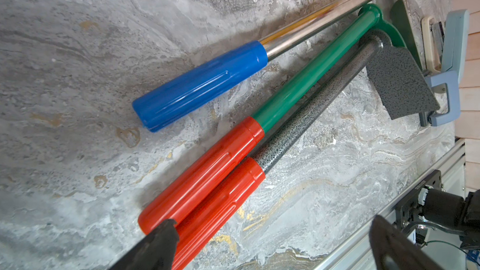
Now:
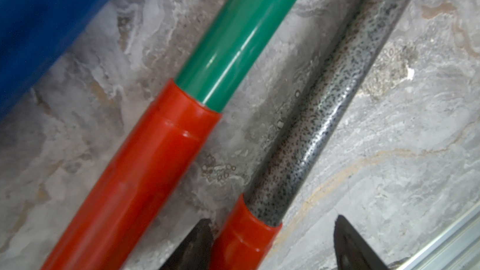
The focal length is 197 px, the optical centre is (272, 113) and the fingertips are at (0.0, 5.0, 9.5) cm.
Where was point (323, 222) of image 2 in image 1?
[287, 213]
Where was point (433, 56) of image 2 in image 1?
[344, 136]
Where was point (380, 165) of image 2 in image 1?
[317, 186]
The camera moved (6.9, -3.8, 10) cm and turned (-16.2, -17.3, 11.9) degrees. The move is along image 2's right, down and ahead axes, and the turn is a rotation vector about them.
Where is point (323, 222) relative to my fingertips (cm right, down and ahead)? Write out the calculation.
Same point in image 1: (287, 213)
Lens distortion: small
With the camera's turn undone = (287, 213) rotated by (16.2, 17.3, -11.9) degrees = (361, 144)
Parallax in y = 144 - 222 = -78 px
Pixels from centre = 144 - 113 = 31 px
Depth = (focal length * move down - pixels from centre * move ahead) / parallax = (197 * (-3.8) - 31 * 10) / (-78) = (-748.6 - 310) / (-78) = -1058.6 / (-78) = 13.6 cm
Right of the camera ≈ 3.6 cm
Down from the camera ≈ 7.1 cm
From the fingertips = (right, down, depth) - fingertips = (3.6, 7.1, 13.6) - (0.0, 5.0, 9.5) = (3.6, 2.1, 4.1) cm
Is that point where the fingertips would close? no
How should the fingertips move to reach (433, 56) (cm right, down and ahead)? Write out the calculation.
Same point in image 1: (344, 136)
Lens distortion: small, but non-square pixels can throw off triangulation
Depth by eye ≈ 13.2 cm
Right of the camera ≈ 10.9 cm
Down from the camera ≈ -3.6 cm
From the fingertips = (right, down, depth) - fingertips = (10.9, -3.6, 13.2) - (0.0, 5.0, 9.5) = (10.9, -8.6, 3.7) cm
Is that point where the fingertips would close? no
